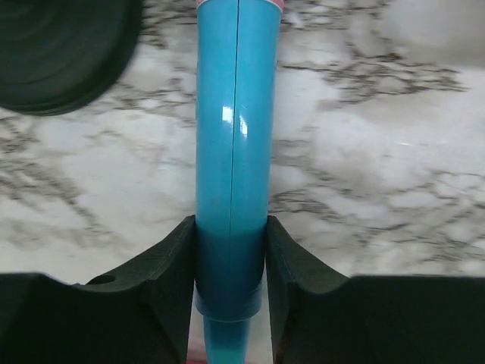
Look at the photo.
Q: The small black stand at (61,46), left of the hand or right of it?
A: Left, that's it.
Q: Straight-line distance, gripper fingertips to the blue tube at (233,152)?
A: 5 cm from the fingertips.
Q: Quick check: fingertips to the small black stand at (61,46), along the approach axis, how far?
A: 5 cm in the pointing direction.
